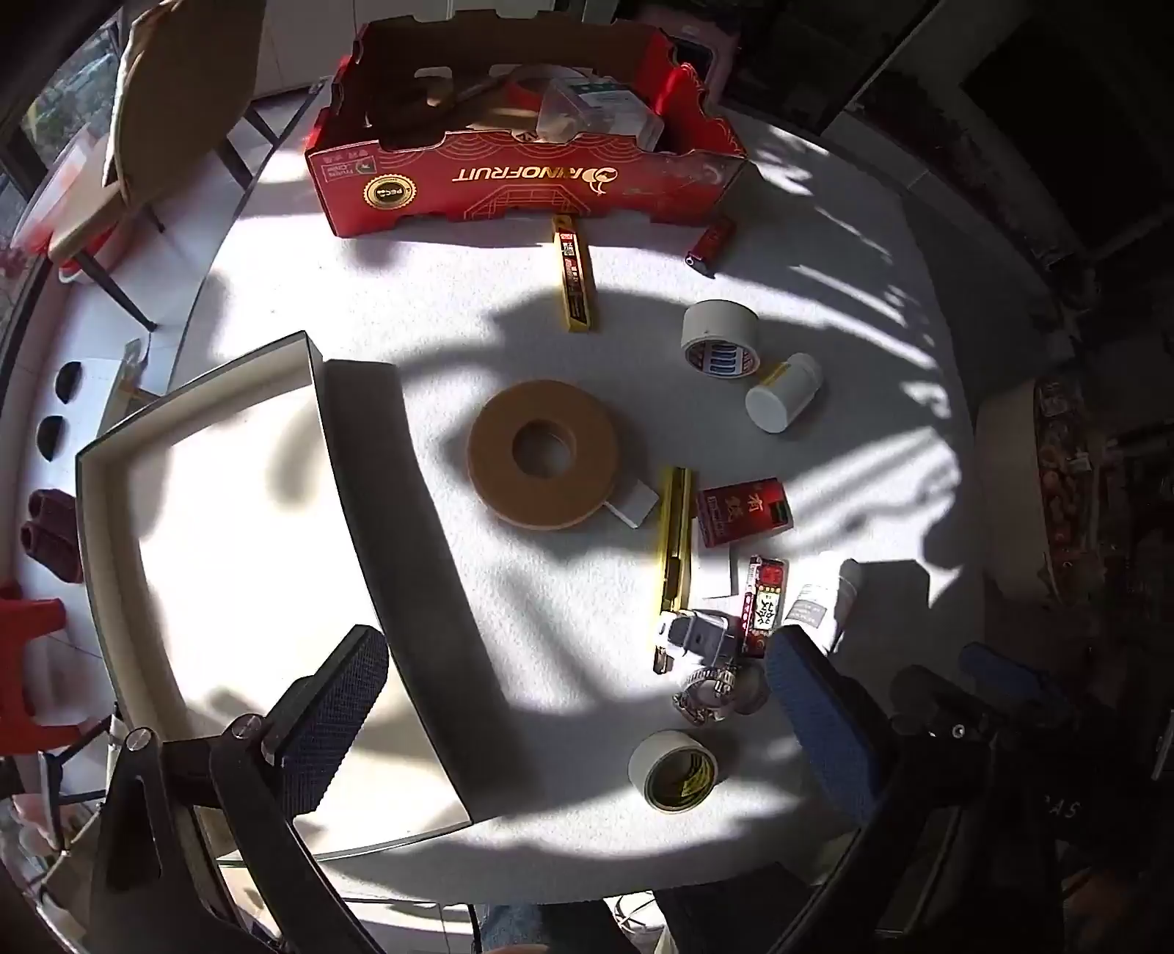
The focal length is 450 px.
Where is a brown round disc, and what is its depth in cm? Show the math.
Pixel: (532, 501)
Edges: (467, 454), (618, 454)
Span in the image = 618 − 467 = 151 px
Real span ≈ 7.9 cm
Depth = focal length × real span ÷ span in the image = 450 × 7.9 ÷ 151 = 23.5 cm
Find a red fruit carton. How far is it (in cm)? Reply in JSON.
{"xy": [446, 173], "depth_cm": 21.2}
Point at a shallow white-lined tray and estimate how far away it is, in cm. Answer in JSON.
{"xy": [226, 581], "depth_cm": 19.0}
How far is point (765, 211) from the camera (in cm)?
30.7
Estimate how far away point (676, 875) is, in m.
0.226
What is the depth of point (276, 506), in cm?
20.3
